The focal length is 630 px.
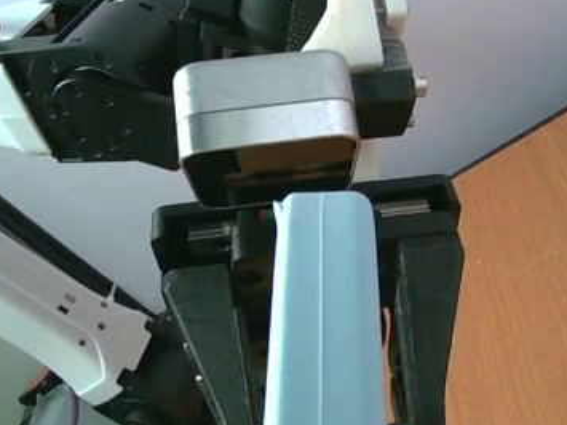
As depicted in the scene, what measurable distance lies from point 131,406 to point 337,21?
0.382m

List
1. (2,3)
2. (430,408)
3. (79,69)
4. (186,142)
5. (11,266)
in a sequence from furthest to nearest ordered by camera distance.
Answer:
(2,3) → (11,266) → (79,69) → (430,408) → (186,142)

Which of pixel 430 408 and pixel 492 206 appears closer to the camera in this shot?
pixel 430 408

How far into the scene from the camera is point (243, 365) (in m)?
0.173

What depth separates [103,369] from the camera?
1.476ft

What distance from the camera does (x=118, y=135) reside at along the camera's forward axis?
0.874 ft

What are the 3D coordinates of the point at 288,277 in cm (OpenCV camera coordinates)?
(0.1, 0.8, 7.4)

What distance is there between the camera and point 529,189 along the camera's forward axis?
53.5 centimetres

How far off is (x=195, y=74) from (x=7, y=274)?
34.2 cm

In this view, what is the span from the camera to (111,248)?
0.837m

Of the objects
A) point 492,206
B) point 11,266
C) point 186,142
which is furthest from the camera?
point 492,206

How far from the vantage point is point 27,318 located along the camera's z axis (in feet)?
1.425

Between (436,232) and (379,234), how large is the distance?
1.8cm

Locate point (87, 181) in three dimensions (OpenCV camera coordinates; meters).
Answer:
(-0.237, -0.037, 0.773)

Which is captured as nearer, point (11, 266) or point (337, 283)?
point (337, 283)

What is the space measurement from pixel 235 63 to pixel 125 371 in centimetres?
36.1

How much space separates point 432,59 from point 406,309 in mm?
515

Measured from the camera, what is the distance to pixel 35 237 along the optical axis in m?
0.808

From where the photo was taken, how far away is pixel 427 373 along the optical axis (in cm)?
17.0

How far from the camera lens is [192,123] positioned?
0.144 metres

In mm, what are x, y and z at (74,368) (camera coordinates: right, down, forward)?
(-150, 112, 453)

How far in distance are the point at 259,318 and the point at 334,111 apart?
96mm

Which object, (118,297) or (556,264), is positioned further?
(118,297)
